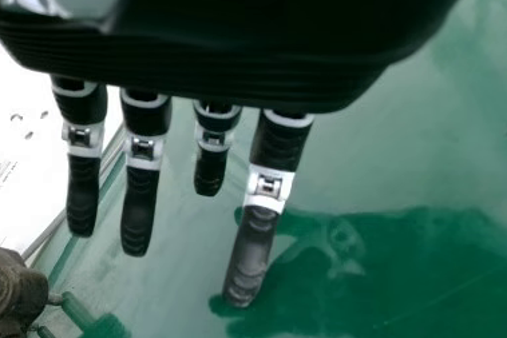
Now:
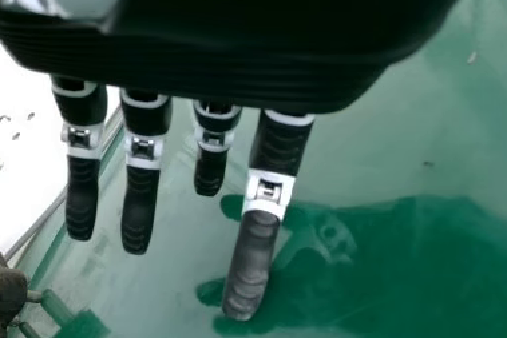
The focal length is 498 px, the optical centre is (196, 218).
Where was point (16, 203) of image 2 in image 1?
[29, 204]
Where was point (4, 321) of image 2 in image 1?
[24, 324]
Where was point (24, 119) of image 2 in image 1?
[37, 118]
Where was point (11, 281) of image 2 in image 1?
[31, 281]
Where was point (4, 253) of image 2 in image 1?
[21, 253]
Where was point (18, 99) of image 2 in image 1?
[28, 99]
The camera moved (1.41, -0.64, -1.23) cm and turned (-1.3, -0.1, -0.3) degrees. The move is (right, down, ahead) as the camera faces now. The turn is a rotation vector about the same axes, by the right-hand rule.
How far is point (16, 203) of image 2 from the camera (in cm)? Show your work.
Same point in image 1: (29, 204)
Lens distortion: too large to triangulate
Depth by eye: about 33.0 cm
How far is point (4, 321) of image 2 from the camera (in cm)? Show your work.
Same point in image 1: (24, 324)
Lens distortion: too large to triangulate
Depth by eye: about 21.2 cm
